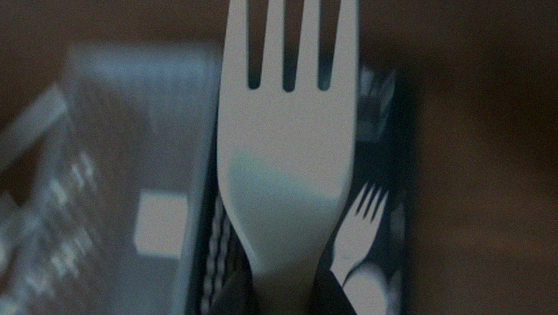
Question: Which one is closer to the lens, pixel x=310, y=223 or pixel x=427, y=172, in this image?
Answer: Pixel x=310, y=223.

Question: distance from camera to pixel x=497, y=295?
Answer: 29.0 centimetres.

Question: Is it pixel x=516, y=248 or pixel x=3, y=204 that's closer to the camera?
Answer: Pixel x=516, y=248.

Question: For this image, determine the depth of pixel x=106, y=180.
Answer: 32.9 centimetres.

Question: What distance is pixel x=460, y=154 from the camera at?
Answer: 31.7 centimetres.

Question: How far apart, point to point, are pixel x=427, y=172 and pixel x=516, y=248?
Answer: 7.7 centimetres.

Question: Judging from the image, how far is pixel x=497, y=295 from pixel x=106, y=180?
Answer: 29.2 centimetres.

